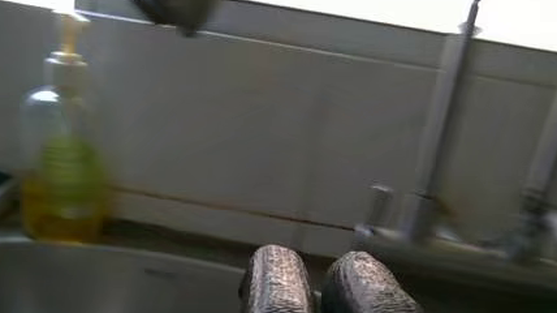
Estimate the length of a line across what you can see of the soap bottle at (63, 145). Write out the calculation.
Real size: about 18.7 cm
Edges: (63, 12), (63, 240)
Apparent size = 240 - 12 = 228 px
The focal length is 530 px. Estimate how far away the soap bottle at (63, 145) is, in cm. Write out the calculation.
Distance = focal length * real size / apparent size = 530 * 18.7 / 228 = 43.5 cm
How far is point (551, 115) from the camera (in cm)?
44.4
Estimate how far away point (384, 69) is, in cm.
45.9
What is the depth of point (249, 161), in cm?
49.3
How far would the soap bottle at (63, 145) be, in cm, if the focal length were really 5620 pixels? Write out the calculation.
Distance = focal length * real size / apparent size = 5620 * 18.7 / 228 = 460.9 cm
